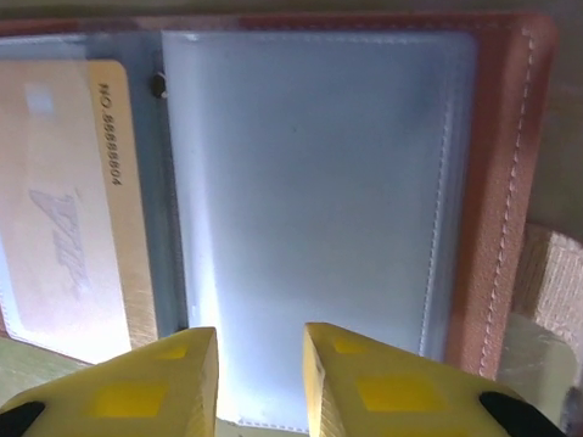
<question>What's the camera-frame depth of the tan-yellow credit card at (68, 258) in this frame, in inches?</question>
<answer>It's about 5.1 inches away.</answer>
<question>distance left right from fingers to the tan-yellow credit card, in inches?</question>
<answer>Close to 2.1 inches to the left.</answer>
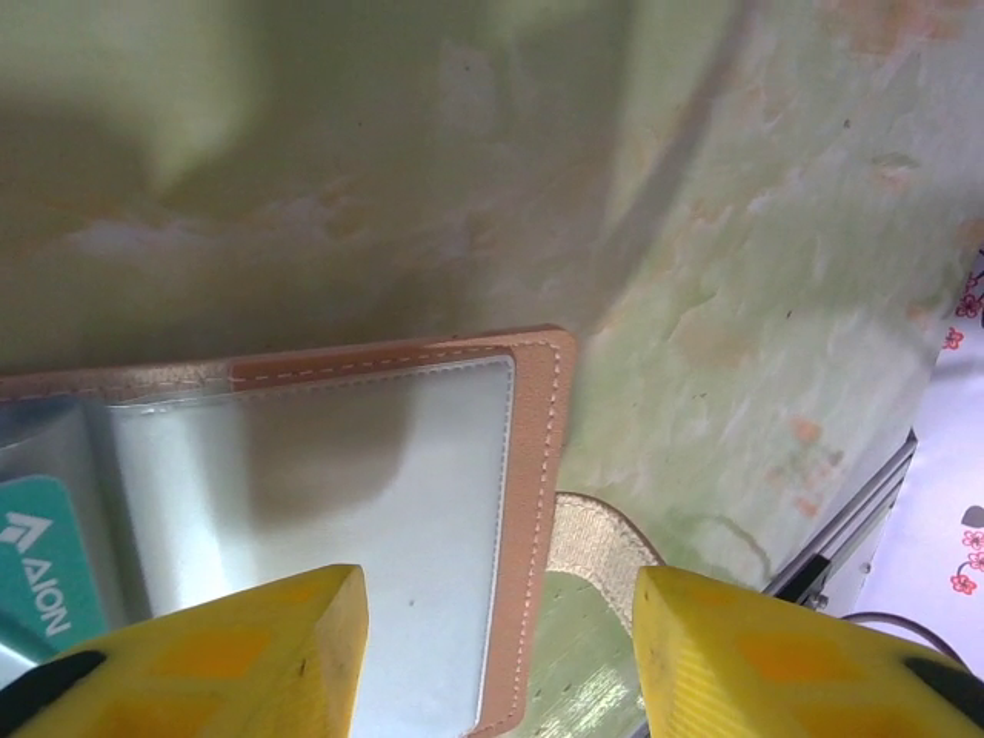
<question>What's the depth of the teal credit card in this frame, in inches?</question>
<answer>It's about 2.9 inches away.</answer>
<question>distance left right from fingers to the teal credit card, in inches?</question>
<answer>Close to 2.2 inches to the left.</answer>
